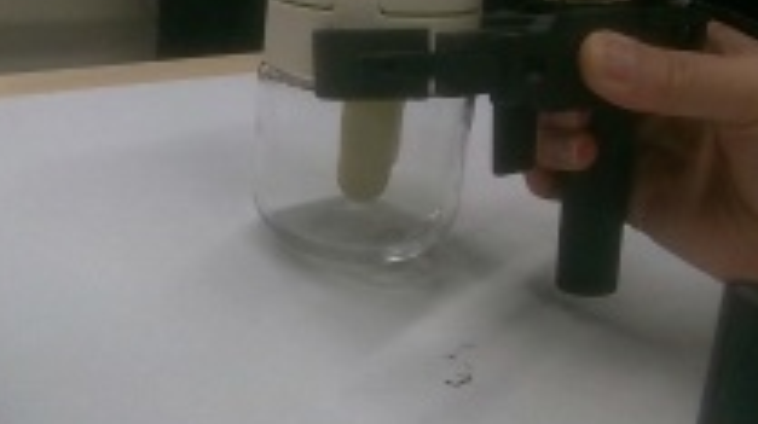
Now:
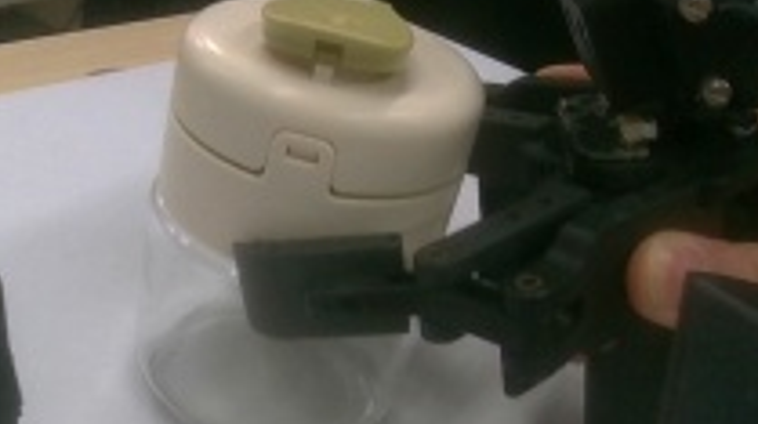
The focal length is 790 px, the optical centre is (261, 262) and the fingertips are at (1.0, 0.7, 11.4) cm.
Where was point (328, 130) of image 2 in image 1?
out of view
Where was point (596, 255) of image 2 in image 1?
[556, 30]
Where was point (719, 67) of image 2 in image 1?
out of view
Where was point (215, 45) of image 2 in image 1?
out of view
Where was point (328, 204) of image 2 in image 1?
[379, 21]
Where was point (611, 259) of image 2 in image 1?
[568, 40]
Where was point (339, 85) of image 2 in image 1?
out of view
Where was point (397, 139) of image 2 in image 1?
out of view
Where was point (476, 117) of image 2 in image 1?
out of view
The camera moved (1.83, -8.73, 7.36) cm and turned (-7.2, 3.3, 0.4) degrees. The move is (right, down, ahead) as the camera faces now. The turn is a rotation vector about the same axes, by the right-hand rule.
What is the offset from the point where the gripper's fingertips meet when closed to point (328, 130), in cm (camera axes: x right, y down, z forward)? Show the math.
Match in image 1: out of view, so can't triangulate
Estimated depth ≈ 17.0 cm
Right of the camera = (x − centre x) × depth / focal length = (328 − 261) × 17.0 / 790 = 1.4 cm
Down from the camera = (y − centre y) × depth / focal length = (130 − 262) × 17.0 / 790 = -2.8 cm
Offset = (right, down, depth) − fingertips = (1.4, -2.8, 17.0) − (1.0, 0.7, 11.4) = (0.4, -3.5, 5.6) cm
Between the fingers? no
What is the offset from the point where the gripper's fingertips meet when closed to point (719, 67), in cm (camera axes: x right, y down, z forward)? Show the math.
Match in image 1: out of view, so can't triangulate
Estimated depth ≈ 16.3 cm
Right of the camera = (x − centre x) × depth / focal length = (719 − 261) × 16.3 / 790 = 9.4 cm
Down from the camera = (y − centre y) × depth / focal length = (67 − 262) × 16.3 / 790 = -4.0 cm
Offset = (right, down, depth) − fingertips = (9.4, -4.0, 16.3) − (1.0, 0.7, 11.4) = (8.4, -4.7, 4.9) cm
Between the fingers? no
